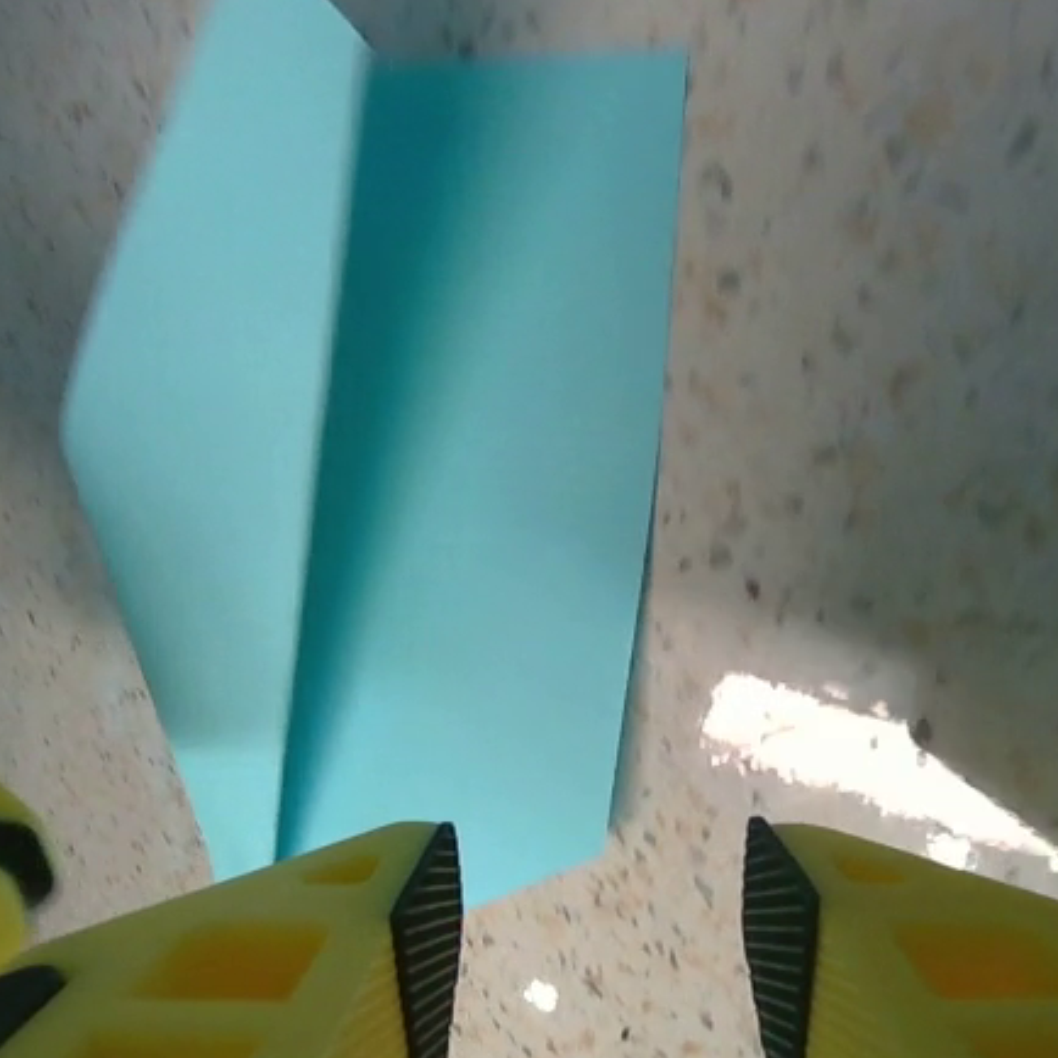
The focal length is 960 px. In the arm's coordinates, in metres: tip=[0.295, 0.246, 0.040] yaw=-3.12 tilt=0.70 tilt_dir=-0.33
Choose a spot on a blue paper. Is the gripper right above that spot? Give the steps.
Blue paper: pixel (366, 405)
Spot straight below the gripper: (761, 749)
Error right in the picture ≈ -0.069 m
Error up in the picture ≈ 0.038 m
Picture right, in the arm's axes = (cos(yaw), sin(yaw)) = (cos(-3.12), sin(-3.12)) = (-1.000, -0.022)
Picture up, in the arm's axes = (-sin(yaw), cos(yaw)) = (0.022, -1.000)
Move = error right × picture right + error up × picture up = -0.069 × (-1.000, -0.022) + 0.038 × (0.022, -1.000) = (0.070, -0.036) m
Target = tip + move = (0.295, 0.246) + (0.070, -0.036) = (0.365, 0.210) m
Length of the move = √(0.070² + (-0.036)²) = 0.079 m
Lined up (within 0.02 m)? 0.079 ≥ 0.02, so no
